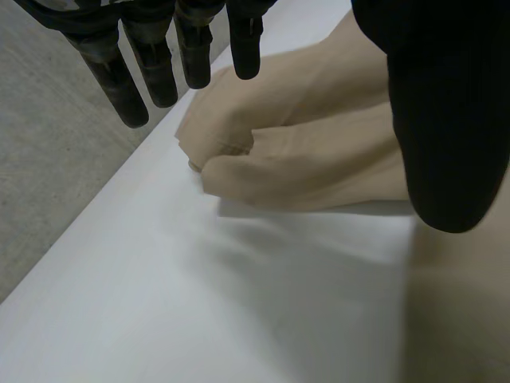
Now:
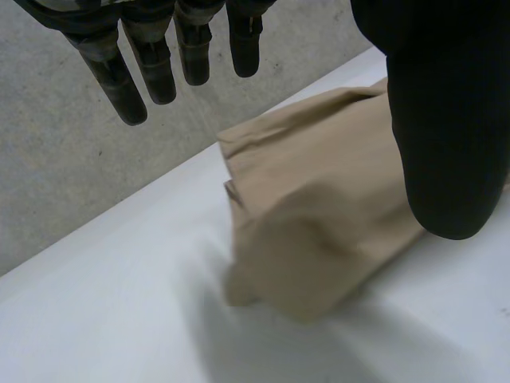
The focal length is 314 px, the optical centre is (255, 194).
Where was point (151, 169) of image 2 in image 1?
[73, 201]
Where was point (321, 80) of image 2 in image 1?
[223, 55]
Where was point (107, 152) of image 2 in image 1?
[13, 199]
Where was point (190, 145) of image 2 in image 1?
[107, 162]
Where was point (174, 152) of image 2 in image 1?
[92, 174]
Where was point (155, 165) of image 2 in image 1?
[76, 195]
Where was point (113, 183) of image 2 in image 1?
[33, 230]
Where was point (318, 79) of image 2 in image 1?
[219, 54]
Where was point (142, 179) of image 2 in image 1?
[66, 215]
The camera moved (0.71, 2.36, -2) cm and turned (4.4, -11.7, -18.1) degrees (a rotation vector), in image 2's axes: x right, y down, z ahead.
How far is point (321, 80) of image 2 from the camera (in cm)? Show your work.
Same point in image 1: (223, 55)
Lens distortion: small
Corrected for the turn = (223, 55) rotated by (-4.4, 11.7, 18.1) degrees = (327, 88)
Disparity in y = 88 - 80 = 8 px, too small to triangulate
Depth by eye ≈ 74.7 cm
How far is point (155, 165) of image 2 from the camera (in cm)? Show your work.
Same point in image 1: (76, 195)
Lens distortion: small
Corrected for the turn = (76, 195) rotated by (-4.4, 11.7, 18.1) degrees = (157, 176)
Disparity in y = 176 - 165 = 11 px
Pixels from centre = 176 - 194 = -18 px
Depth = (focal length * move down - pixels from centre * move ahead) / disparity = (314 * 2.36 - (-18) * (-2)) / 11 = (741.04 - 36) / 11 = 705.04 / 11 = 64.1 cm
